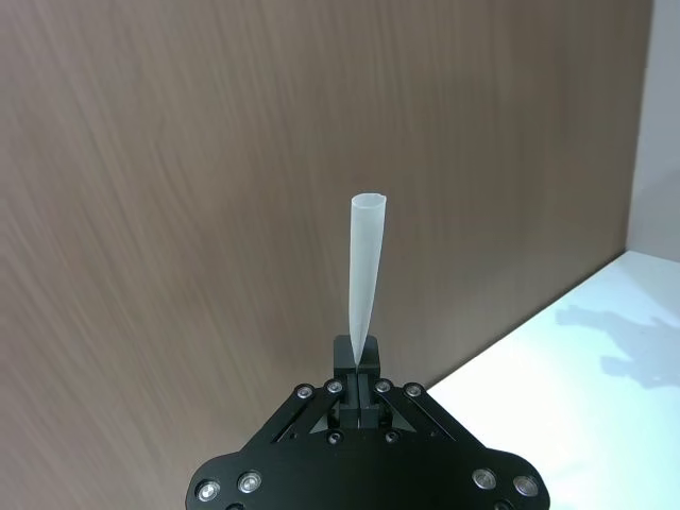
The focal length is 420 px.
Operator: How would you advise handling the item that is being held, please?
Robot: Grip it lightly to avoid crushing it
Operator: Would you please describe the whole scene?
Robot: A black gripper holds a whitish, translucent tube upright in front of a brown wood-grain surface. To the right is a bright white surface with a shadow on it, next to a pale vertical surface.
Operator: Is it the case that the spot at 401,211 is closer to the camera than the straw at 367,267? Return a boolean.
Robot: false
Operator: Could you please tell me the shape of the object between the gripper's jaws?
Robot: A hollow tube, pinched at the bottom
Operator: Distance to the spot at 582,208 exceeds distance to the spot at 560,413 by how much (centimetres)? Round it. Number only.
Robot: 15
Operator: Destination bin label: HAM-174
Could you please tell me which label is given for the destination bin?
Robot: The destination bin is labelled HAM-174.
Operator: Looking at this photo, is the spot at 147,412 farther from the camera than the spot at 644,434? Return a boolean.
Robot: false
